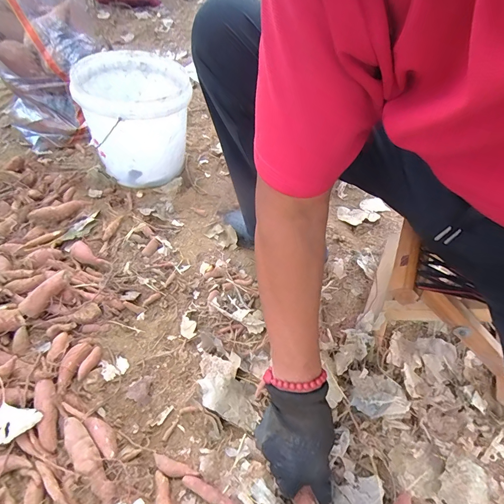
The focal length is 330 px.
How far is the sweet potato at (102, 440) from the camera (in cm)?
43.4
